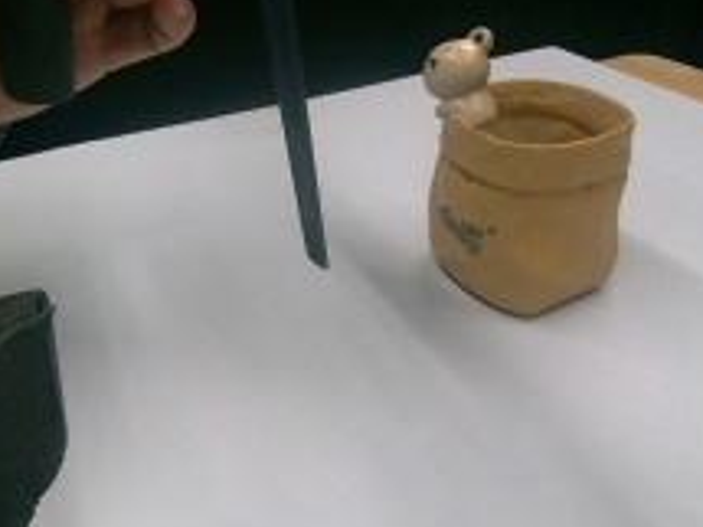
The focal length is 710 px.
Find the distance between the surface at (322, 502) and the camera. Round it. Somewhere near 22 cm.
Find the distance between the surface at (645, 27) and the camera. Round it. Somewhere near 136 cm.
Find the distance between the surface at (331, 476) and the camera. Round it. Somewhere near 23 cm.
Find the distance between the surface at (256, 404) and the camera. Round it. Somewhere near 26 cm.
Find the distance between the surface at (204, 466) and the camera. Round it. Somewhere near 24 cm.
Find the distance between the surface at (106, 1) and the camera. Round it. Somewhere near 24 cm.
